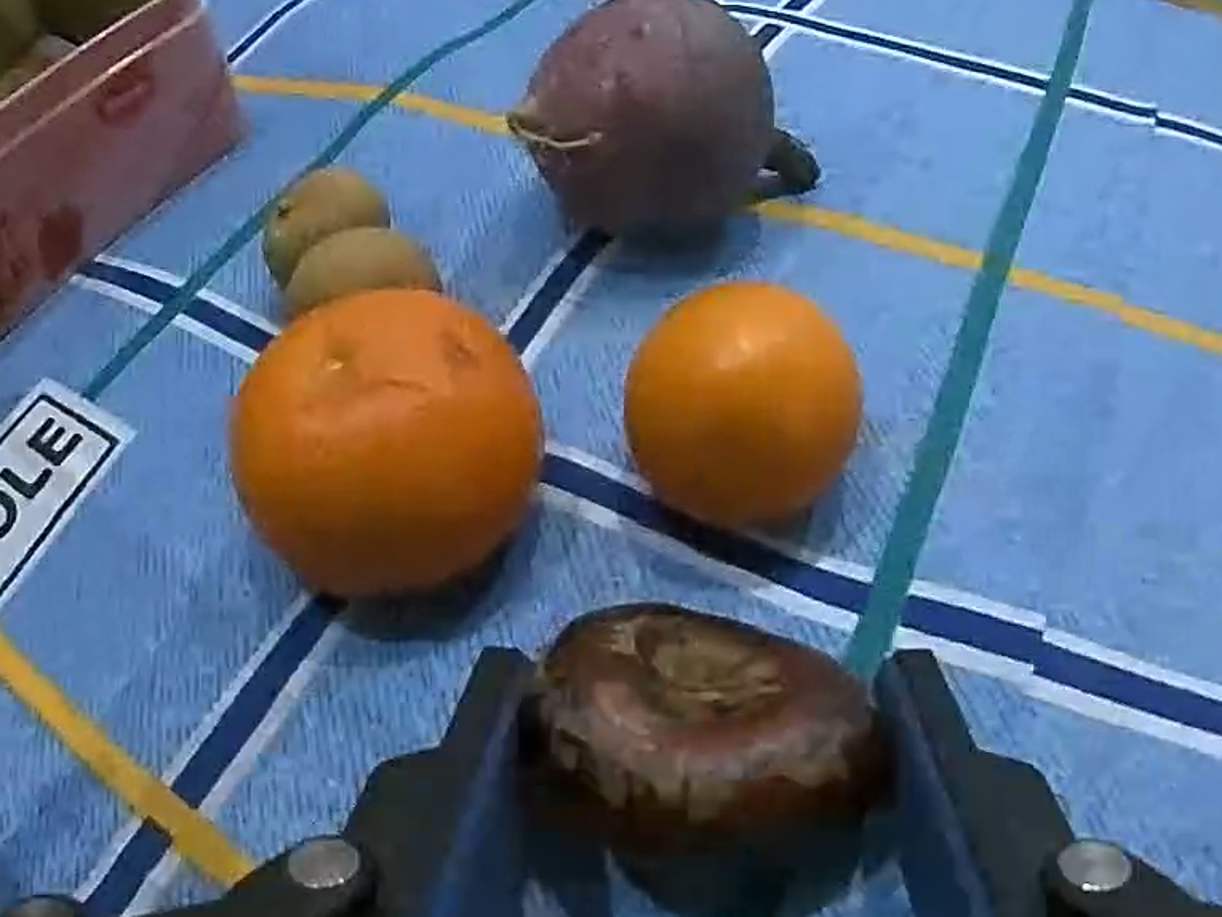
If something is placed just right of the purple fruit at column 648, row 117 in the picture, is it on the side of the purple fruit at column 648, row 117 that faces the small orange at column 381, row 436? No
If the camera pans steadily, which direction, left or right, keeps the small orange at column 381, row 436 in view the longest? Left
